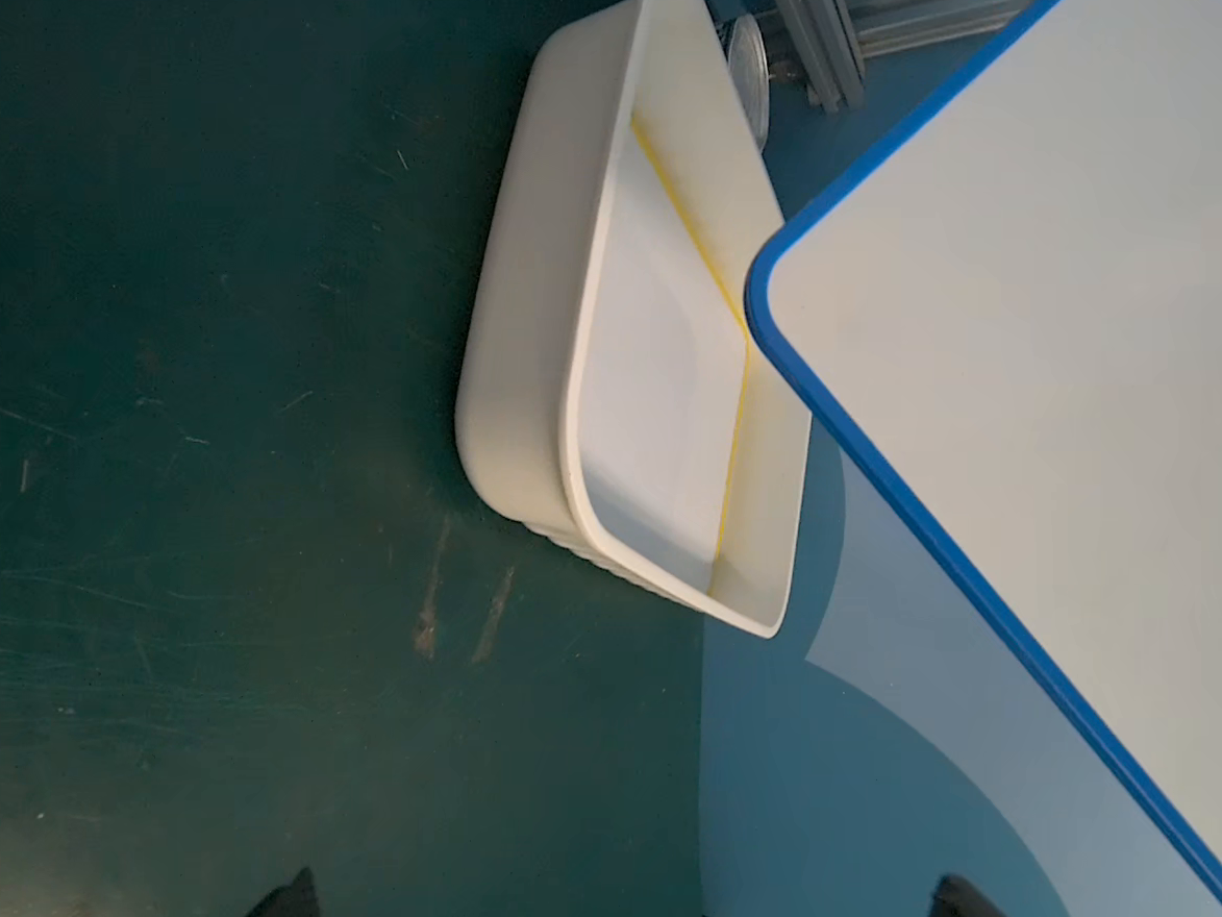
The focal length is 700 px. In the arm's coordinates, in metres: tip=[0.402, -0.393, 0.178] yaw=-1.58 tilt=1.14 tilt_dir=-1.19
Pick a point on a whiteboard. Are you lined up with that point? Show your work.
Whiteboard: pixel (1151, 353)
Going straight down, the gripper lands at: (21, 681)
Offset right in the image ~ 0.175 m
Offset up in the image ~ 0.073 m
Image right, in the arm's axes = (cos(yaw), sin(yaw)) = (cos(-1.58), sin(-1.58)) = (-0.009, -1.000)
Image up, in the arm's axes = (-sin(yaw), cos(yaw)) = (1.000, -0.009)
Move = offset right * image right + offset up * image up = 0.175 * (-0.009, -1.000) + 0.073 * (1.000, -0.009) = (0.071, -0.176) m
Target = tip + move = (0.402, -0.393) + (0.071, -0.176) = (0.473, -0.569) m
Length of the move = sqrt(0.071**2 + (-0.176)**2) = 0.190 m
Lined up (within 0.02 m)? 0.190 >= 0.02, so no
